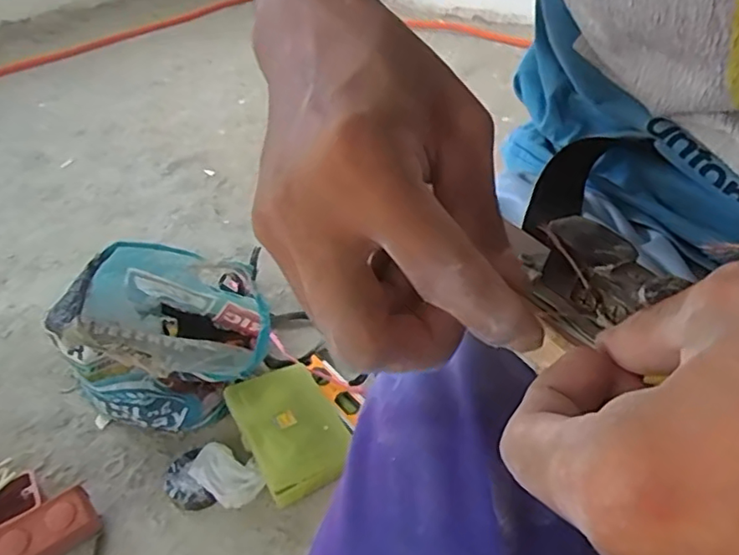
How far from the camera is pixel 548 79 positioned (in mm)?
325

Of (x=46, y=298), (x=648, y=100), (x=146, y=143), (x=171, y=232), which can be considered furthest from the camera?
(x=146, y=143)

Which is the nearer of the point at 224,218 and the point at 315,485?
the point at 315,485

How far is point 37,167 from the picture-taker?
55.99 inches

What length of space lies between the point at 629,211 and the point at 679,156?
39mm

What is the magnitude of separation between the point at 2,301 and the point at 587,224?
107.0 cm

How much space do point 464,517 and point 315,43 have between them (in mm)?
152

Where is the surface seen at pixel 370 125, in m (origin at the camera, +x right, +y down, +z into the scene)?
(0.000, -0.041, 0.157)

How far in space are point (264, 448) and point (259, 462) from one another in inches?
0.74

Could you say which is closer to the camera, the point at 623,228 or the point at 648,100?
the point at 648,100

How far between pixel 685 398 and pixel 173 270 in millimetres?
654

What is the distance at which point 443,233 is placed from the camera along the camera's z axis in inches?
6.17

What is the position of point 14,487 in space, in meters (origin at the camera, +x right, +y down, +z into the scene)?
(-0.398, 0.236, 0.693)

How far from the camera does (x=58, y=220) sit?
4.034ft

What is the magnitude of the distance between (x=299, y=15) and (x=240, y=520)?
2.063 feet

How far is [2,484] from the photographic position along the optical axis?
2.306 ft

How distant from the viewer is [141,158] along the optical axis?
1.418 meters

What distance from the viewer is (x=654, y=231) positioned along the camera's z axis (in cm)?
26.7

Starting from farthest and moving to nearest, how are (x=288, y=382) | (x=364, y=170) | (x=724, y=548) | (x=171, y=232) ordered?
1. (x=171, y=232)
2. (x=288, y=382)
3. (x=364, y=170)
4. (x=724, y=548)

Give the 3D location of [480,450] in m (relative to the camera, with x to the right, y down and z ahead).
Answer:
(0.034, 0.053, 0.181)

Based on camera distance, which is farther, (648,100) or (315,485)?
(315,485)

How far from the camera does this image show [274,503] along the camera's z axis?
0.711 meters

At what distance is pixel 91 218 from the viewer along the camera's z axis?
1.226 meters
